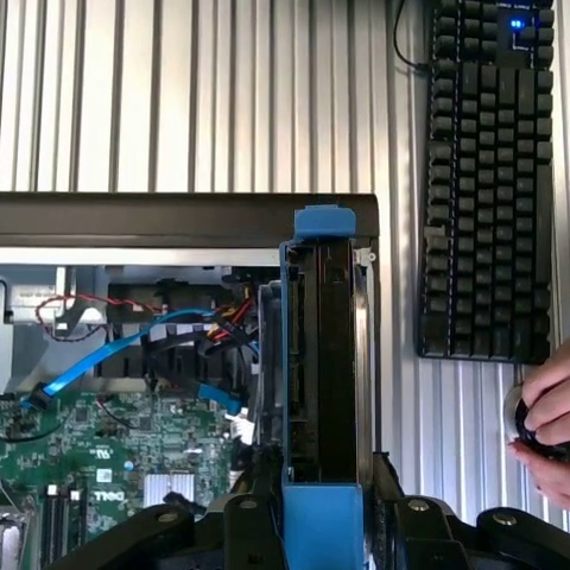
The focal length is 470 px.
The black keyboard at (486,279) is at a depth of 43.0 cm.
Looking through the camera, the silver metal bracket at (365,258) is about 29.2 cm away.
